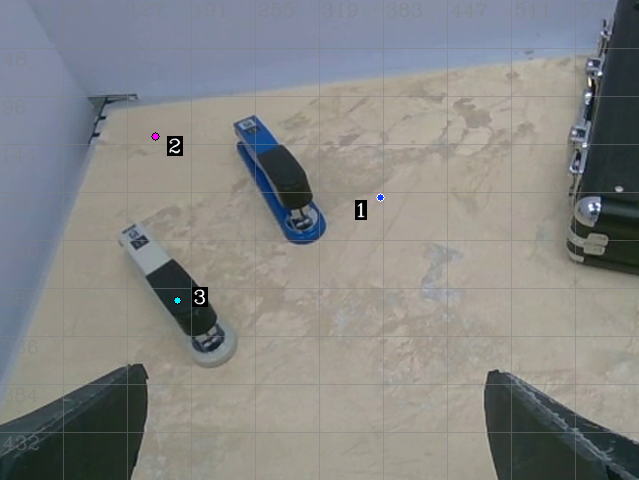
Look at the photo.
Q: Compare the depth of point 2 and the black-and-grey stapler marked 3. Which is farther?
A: Depth comparison of point 2 and the black-and-grey stapler marked 3: the farther is point 2.
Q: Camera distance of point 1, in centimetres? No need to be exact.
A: Seen from the camera, point 1 lies at a depth of 52 cm.
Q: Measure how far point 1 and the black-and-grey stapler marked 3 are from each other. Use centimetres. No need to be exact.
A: Taking depth into account, point 1 and the black-and-grey stapler marked 3 are 20 cm apart.
